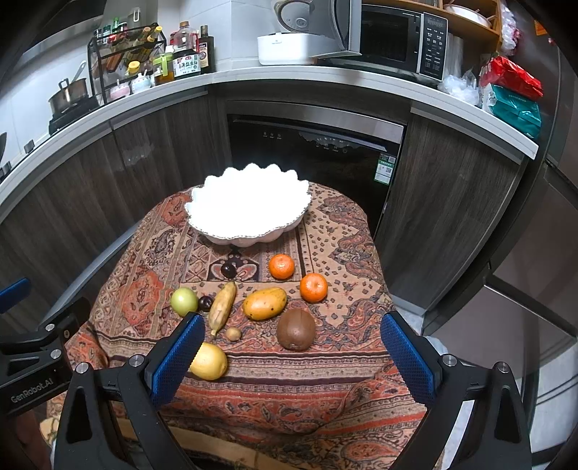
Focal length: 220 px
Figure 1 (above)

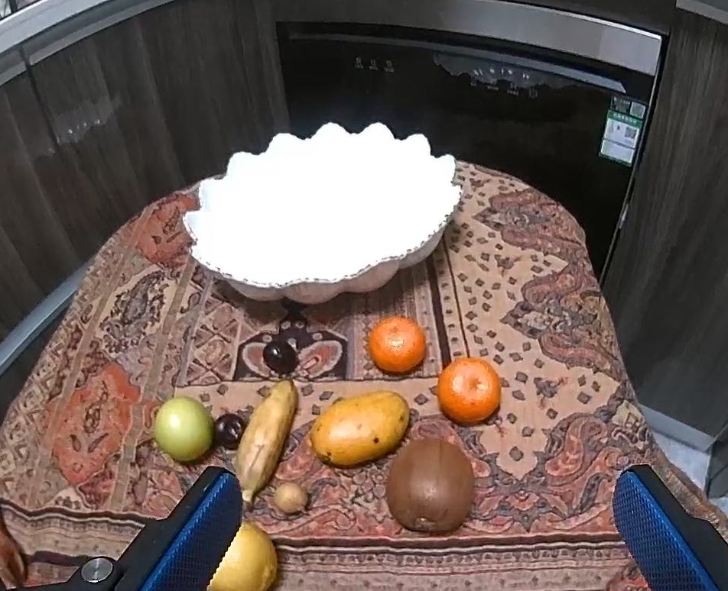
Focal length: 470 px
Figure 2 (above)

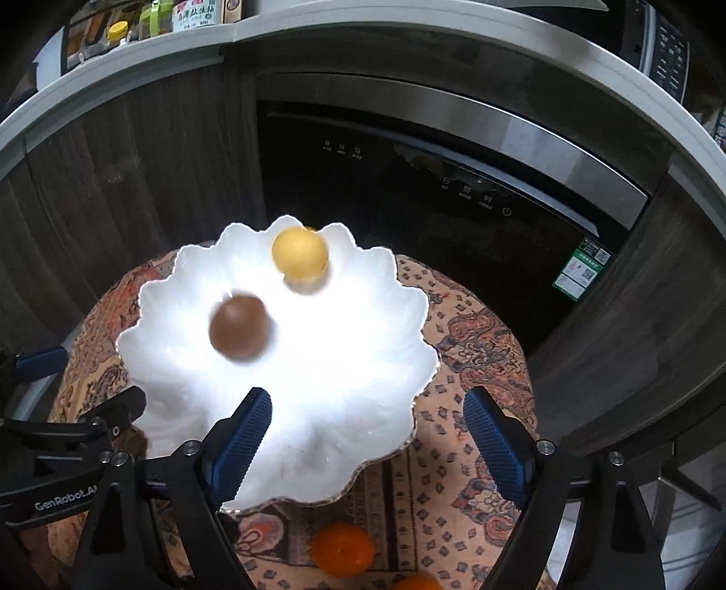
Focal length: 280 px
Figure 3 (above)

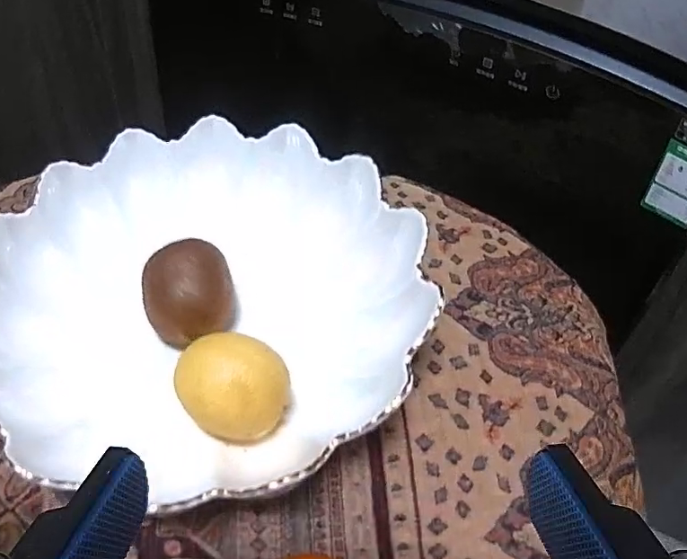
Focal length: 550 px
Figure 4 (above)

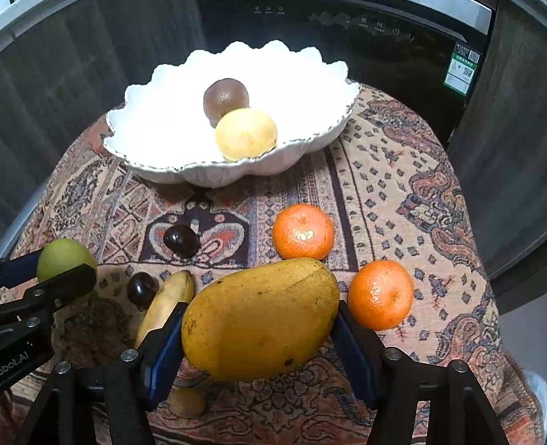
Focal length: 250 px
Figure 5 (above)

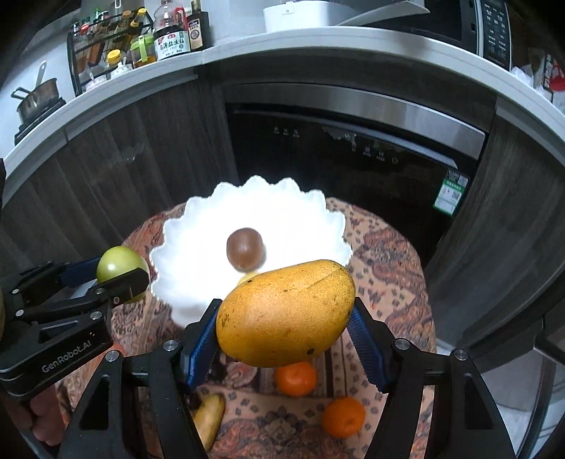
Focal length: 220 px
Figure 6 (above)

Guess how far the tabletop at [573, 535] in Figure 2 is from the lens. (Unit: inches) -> It's 10.4 inches away.
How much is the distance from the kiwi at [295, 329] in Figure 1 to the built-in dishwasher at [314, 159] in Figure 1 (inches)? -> Around 20.4 inches, point to point.
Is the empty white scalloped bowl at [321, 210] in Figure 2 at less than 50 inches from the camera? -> Yes
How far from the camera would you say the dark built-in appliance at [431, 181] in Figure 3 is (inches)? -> I'd estimate 12.8 inches.
